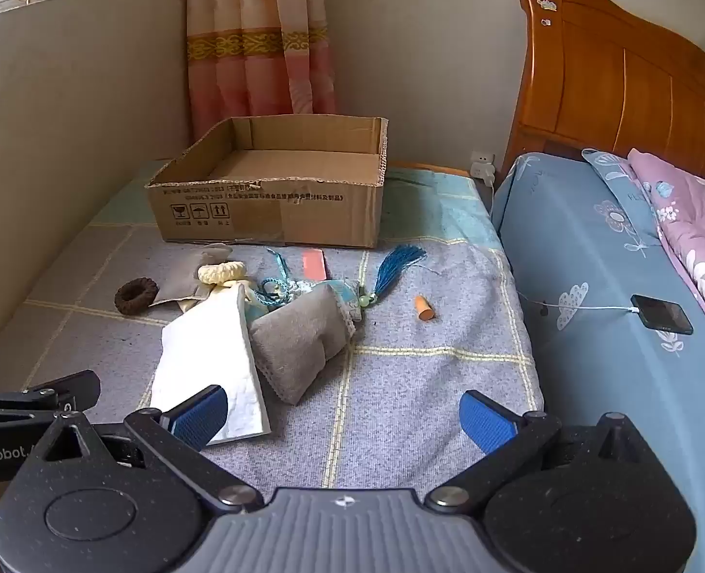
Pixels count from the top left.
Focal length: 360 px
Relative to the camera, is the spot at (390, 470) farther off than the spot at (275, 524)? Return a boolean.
True

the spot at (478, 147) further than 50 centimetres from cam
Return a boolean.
True

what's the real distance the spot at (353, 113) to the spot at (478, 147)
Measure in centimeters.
46.7 centimetres

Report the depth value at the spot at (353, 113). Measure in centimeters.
113.8 centimetres

